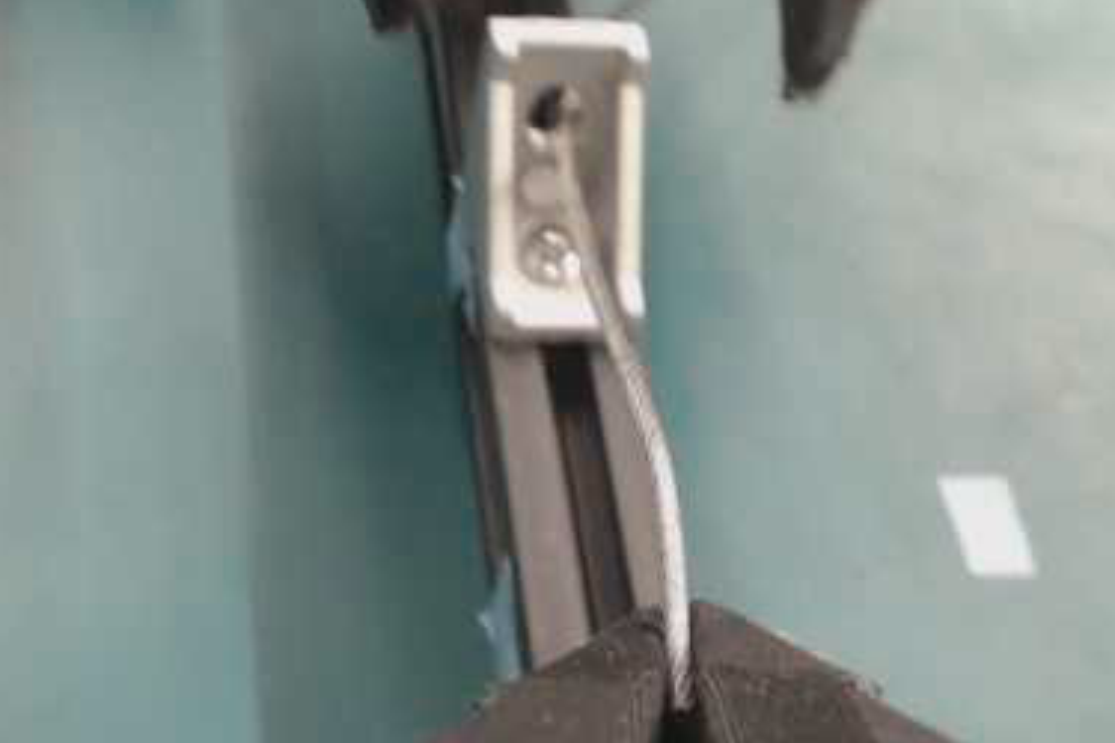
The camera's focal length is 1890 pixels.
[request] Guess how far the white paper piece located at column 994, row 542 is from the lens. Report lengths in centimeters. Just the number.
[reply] 27.8
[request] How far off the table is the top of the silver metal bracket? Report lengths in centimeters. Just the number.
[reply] 6.3
